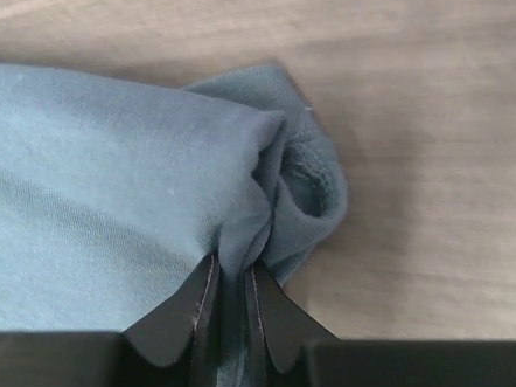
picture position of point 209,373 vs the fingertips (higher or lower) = lower
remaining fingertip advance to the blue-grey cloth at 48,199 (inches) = 1.4
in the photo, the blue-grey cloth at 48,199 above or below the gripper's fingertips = above
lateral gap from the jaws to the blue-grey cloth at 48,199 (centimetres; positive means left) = 7.2
